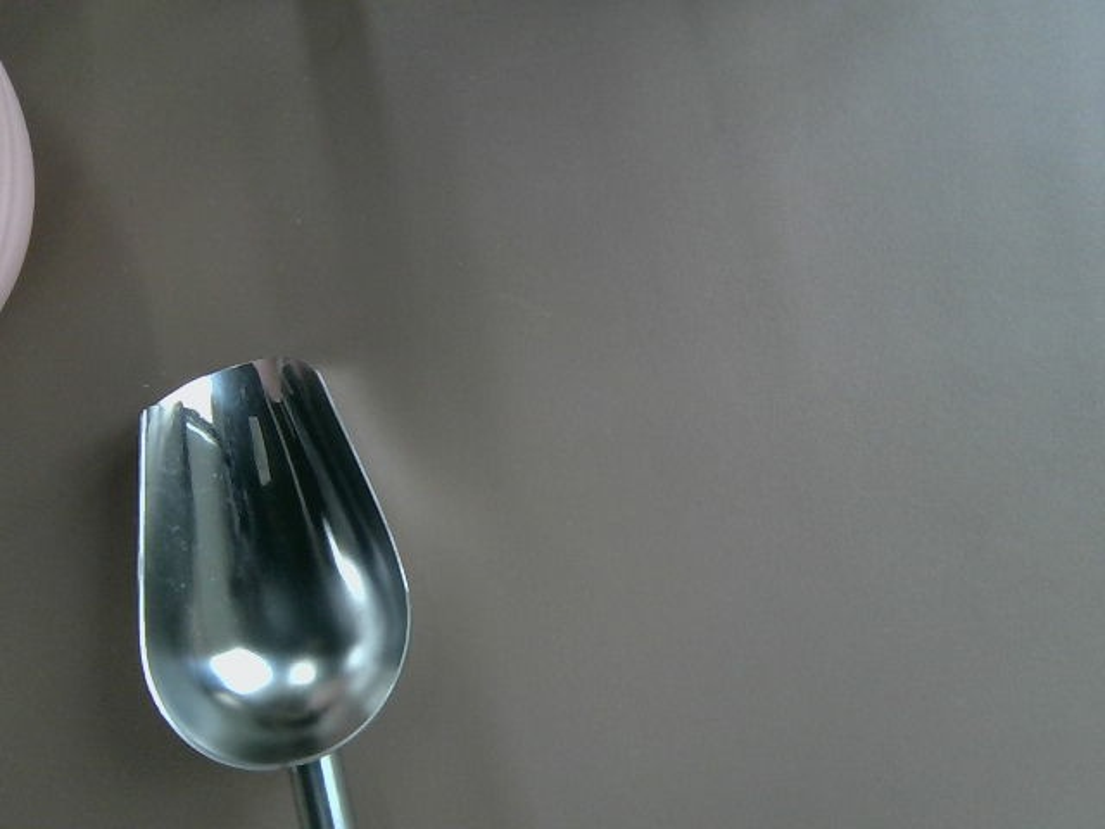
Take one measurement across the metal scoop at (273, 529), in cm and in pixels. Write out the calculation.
Physical size ≈ 14.8 cm
Edges: (273, 360), (273, 767)
Apparent size = 767 - 360 = 407 px
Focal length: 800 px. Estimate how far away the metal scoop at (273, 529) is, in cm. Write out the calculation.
Distance = focal length · physical size / apparent size = 800 · 14.8 / 407 = 29.1 cm
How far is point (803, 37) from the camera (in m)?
0.313
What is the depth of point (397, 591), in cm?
28.6
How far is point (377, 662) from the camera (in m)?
0.290
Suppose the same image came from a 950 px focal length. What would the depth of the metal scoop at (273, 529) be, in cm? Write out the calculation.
Distance = focal length · physical size / apparent size = 950 · 14.8 / 407 = 34.5 cm
